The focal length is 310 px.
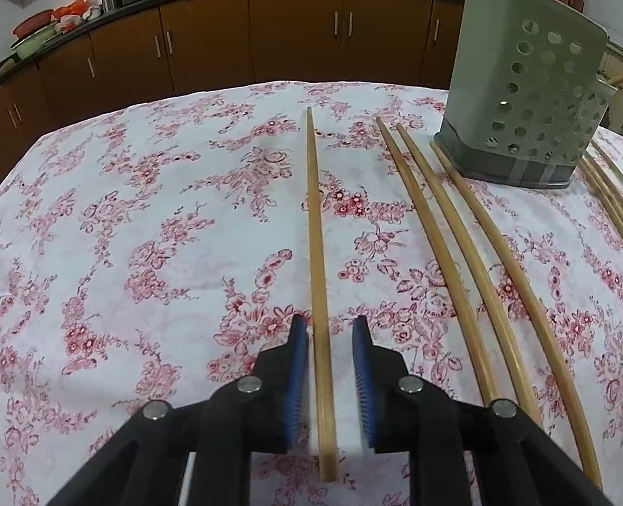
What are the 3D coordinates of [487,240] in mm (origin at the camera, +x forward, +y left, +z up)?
(162, -104, 7)

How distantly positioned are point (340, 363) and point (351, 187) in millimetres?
111

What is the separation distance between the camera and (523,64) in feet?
0.42

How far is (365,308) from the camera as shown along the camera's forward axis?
0.452 ft

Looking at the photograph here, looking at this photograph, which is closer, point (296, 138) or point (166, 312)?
point (166, 312)

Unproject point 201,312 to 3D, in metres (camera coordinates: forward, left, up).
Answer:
(0.137, 0.052, -0.028)

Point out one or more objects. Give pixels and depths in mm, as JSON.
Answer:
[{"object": "floral tablecloth", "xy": [128, 224], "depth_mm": 174}, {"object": "chopstick", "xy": [318, 245], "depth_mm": 161}, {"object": "green perforated holder", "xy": [522, 89], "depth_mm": 140}]

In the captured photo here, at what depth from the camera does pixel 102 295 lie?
0.465 ft

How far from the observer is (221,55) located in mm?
1086

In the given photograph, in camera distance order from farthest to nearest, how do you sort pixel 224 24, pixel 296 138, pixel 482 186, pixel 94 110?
pixel 94 110 > pixel 224 24 > pixel 296 138 > pixel 482 186

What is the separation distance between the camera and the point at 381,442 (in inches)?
2.57

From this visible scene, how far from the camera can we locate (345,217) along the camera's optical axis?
0.17 meters

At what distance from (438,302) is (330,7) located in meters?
1.30

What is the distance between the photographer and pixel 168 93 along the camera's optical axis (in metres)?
1.19

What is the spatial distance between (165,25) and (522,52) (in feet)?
4.50

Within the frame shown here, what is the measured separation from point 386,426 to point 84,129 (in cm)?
41.0

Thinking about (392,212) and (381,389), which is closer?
(381,389)

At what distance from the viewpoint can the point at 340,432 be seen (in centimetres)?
10.4
